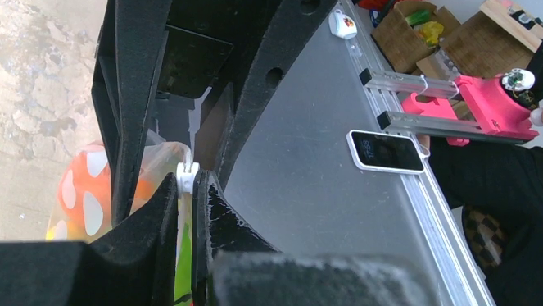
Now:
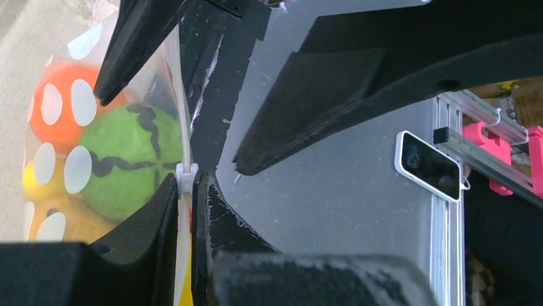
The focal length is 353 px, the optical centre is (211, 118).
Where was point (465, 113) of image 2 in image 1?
[397, 90]
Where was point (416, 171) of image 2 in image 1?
[376, 162]
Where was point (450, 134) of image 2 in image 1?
[391, 115]
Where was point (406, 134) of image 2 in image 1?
[353, 133]
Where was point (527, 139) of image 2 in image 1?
[457, 90]
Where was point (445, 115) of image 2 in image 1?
[380, 100]
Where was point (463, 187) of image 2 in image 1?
[423, 156]
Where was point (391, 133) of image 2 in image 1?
[340, 137]
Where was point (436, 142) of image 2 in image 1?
[382, 127]
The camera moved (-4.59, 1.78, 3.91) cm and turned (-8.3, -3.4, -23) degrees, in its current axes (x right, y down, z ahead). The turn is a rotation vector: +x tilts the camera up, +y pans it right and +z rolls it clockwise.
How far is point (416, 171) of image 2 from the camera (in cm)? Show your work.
Same point in image 1: (376, 162)
Lens distortion: small
Corrected for the turn = (376, 162) rotated by (8.3, 3.4, 23) degrees = (377, 178)
Disparity in x = 377 - 416 = -39 px
Pixels from centre = 377 - 211 = 166 px
Depth = (focal length × move right - pixels from centre × move ahead) / disparity = (353 × (-4.59) - 166 × 3.91) / (-39) = (-1620.27 - 649.06) / (-39) = -2269.33 / (-39) = 58.2 cm
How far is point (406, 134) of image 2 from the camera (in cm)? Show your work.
Same point in image 1: (353, 133)
Lens distortion: small
Corrected for the turn = (353, 133) rotated by (8.3, 3.4, 23) degrees = (369, 143)
Disparity in x = 369 - 406 = -37 px
Pixels from centre = 369 - 211 = 158 px
Depth = (focal length × move right - pixels from centre × move ahead) / disparity = (353 × (-4.59) - 158 × 3.91) / (-37) = (-1620.27 - 617.78) / (-37) = -2238.05 / (-37) = 60.5 cm
